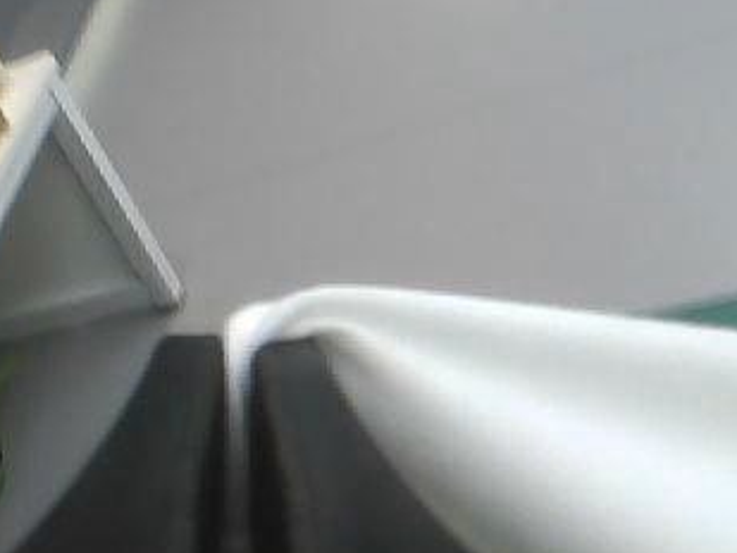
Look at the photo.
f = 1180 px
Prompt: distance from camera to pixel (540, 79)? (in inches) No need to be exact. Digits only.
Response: 90

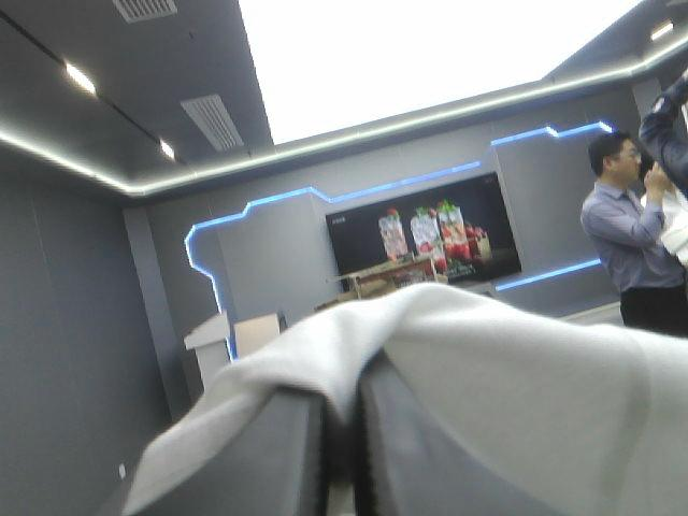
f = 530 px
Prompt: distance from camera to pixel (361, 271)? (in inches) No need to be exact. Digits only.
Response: 224

